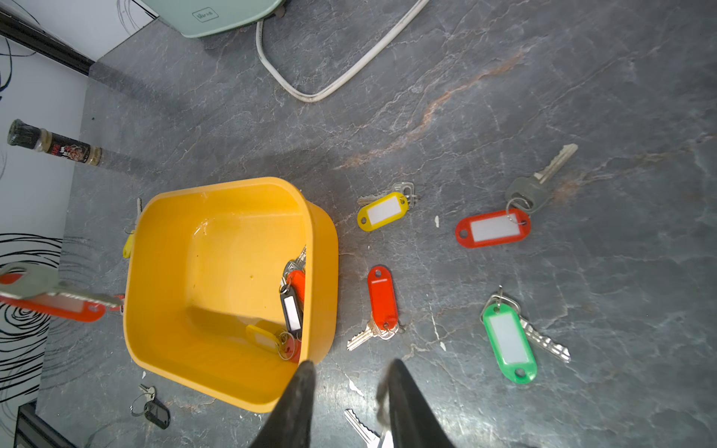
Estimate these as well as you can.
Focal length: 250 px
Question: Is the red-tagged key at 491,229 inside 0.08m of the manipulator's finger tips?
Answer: no

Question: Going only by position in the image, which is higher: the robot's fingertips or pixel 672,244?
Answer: pixel 672,244

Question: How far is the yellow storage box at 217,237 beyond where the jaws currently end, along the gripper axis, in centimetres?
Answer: 21.0cm

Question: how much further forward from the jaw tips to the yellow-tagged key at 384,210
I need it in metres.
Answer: 0.141m

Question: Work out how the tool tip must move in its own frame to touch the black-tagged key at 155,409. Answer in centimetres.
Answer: 25.9cm left / 26.4cm down / 12.7cm forward

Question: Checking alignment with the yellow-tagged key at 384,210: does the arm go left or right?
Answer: right

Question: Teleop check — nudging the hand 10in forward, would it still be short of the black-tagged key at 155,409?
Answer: no

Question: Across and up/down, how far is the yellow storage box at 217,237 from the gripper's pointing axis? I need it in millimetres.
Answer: 170mm left / 68mm down

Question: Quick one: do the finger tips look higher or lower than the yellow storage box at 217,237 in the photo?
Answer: lower

